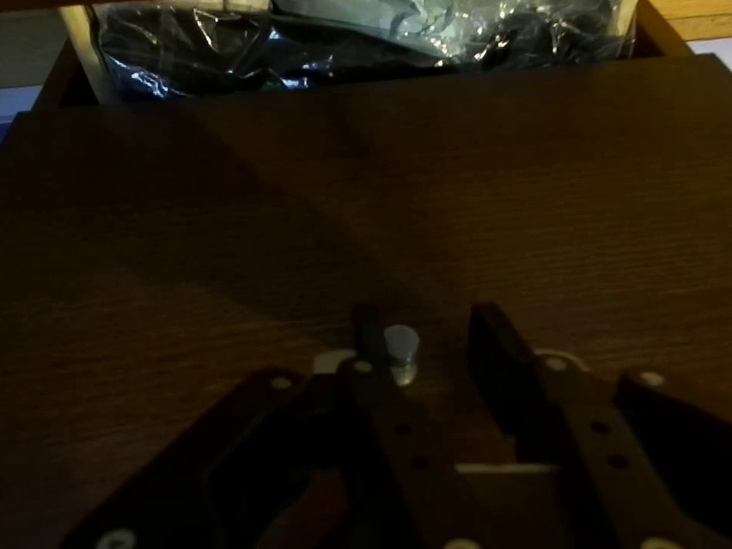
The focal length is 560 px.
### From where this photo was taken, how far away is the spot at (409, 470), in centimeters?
~9 centimeters

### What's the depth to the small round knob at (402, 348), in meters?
~0.16 meters

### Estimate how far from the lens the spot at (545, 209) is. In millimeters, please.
~221 millimeters

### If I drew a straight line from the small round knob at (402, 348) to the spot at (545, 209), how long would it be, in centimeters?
~9 centimeters

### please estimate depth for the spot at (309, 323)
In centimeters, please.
~19 centimeters

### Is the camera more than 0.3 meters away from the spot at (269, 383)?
nope

